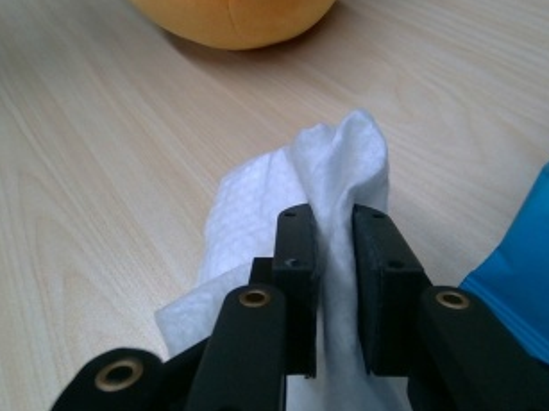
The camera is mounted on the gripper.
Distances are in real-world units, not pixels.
The segment joining point <524, 227> and point <380, 63> has a length of 5.5 in.
Between point <138, 293> and point <421, 392>, the distance is 4.9 in.
Point <465, 302> lies at a distance from point <224, 125> of about 6.4 in.
Measured from the camera, point <333, 95> is 7.8 in away.
